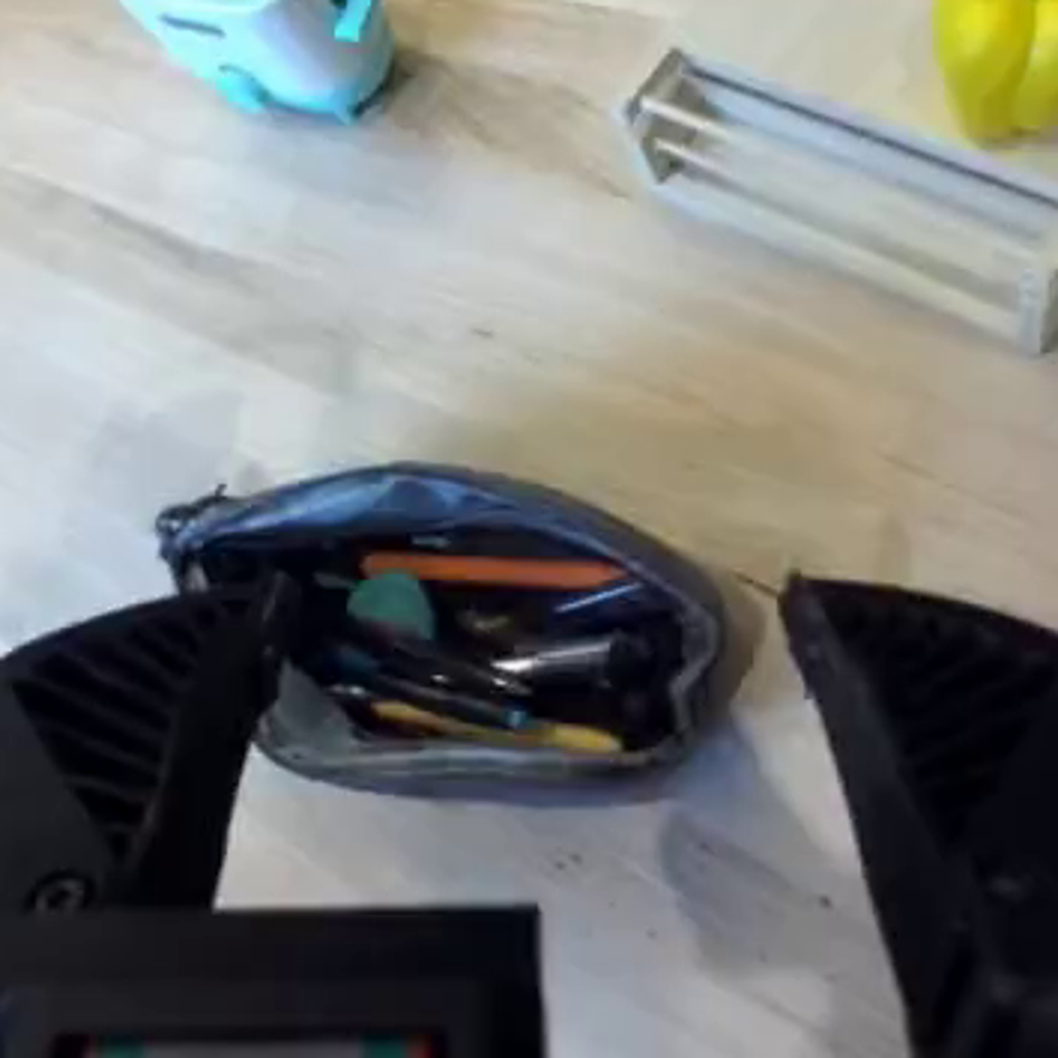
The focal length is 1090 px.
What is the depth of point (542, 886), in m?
0.42
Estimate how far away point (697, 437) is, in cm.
45.0
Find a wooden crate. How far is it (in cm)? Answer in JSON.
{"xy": [796, 135], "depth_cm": 44.1}
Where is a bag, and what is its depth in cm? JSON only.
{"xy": [324, 530], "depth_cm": 40.8}
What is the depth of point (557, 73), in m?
0.53
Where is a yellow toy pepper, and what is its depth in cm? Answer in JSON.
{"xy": [1023, 31], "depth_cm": 33.3}
